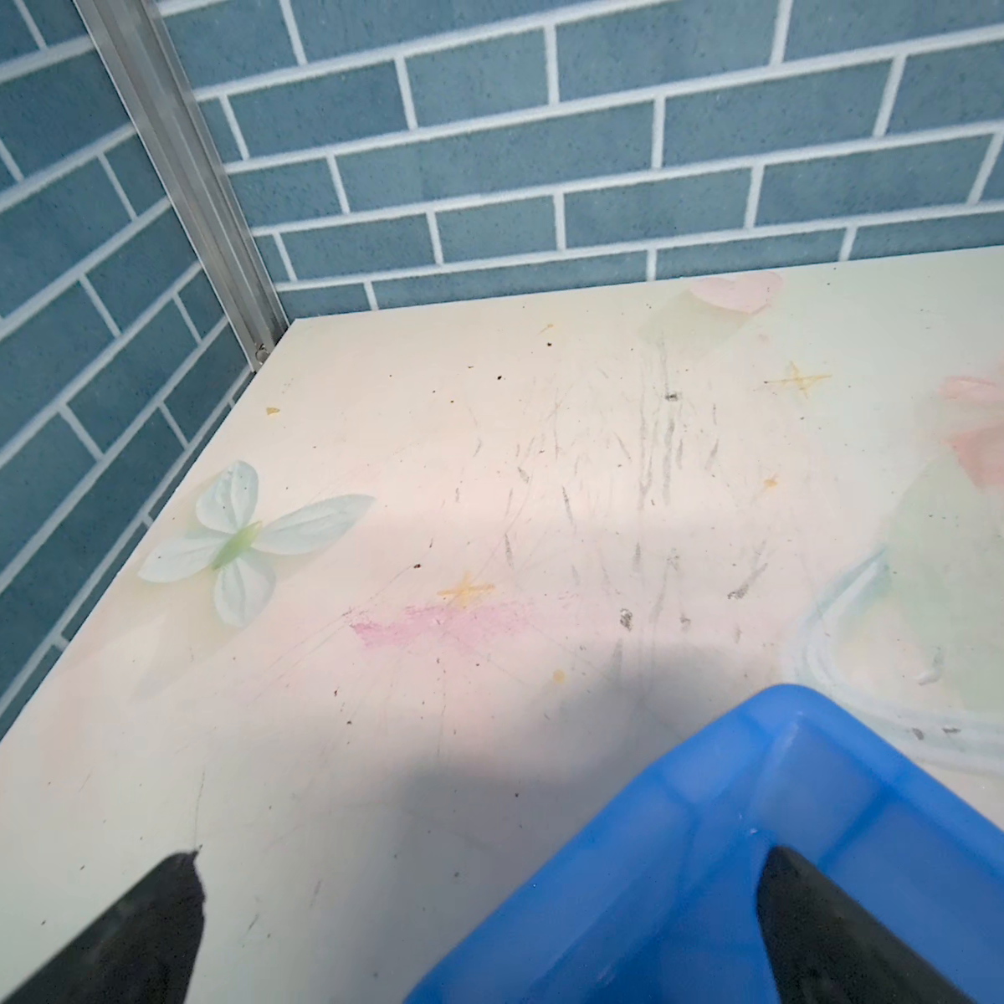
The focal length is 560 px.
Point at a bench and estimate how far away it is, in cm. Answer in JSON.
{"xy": [560, 521], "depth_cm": 25.6}
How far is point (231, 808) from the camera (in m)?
0.198
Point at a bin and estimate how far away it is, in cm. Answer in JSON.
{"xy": [647, 868], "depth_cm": 11.1}
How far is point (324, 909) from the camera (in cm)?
17.1
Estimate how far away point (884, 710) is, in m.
0.178
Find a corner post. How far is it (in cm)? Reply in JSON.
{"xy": [187, 174], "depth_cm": 38.4}
